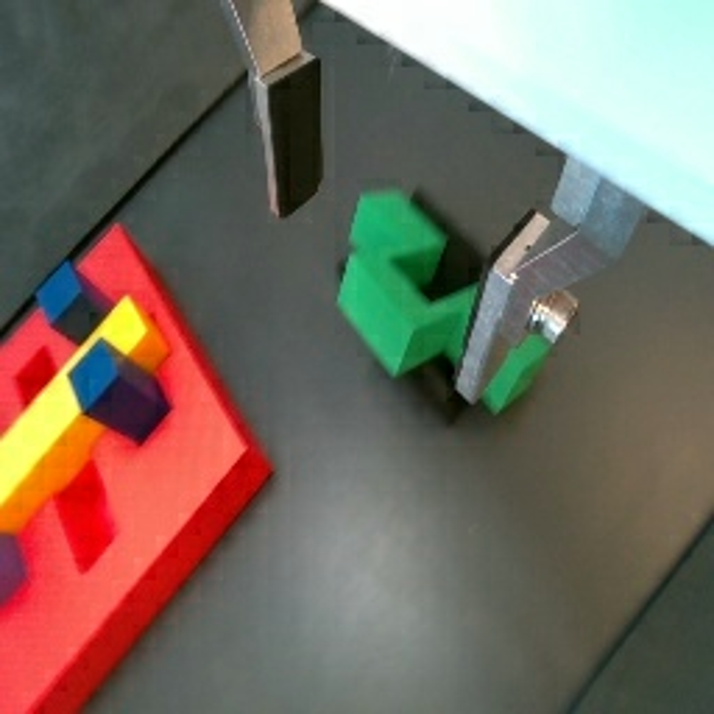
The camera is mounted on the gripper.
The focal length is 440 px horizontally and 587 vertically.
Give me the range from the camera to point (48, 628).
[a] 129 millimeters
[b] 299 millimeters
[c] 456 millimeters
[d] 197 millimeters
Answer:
[b] 299 millimeters
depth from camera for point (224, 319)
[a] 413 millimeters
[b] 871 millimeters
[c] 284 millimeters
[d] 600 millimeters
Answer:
[a] 413 millimeters
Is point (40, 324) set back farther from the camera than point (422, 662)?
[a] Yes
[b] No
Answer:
[a] Yes
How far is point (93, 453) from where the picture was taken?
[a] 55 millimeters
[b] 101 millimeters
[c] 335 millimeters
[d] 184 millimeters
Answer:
[c] 335 millimeters
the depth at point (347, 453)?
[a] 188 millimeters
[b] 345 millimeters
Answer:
[b] 345 millimeters
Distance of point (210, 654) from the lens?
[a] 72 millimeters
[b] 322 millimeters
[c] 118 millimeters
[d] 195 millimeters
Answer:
[b] 322 millimeters
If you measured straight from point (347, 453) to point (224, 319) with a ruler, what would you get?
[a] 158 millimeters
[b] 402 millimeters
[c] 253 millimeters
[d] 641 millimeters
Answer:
[a] 158 millimeters
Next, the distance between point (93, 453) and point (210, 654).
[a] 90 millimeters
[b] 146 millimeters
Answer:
[b] 146 millimeters
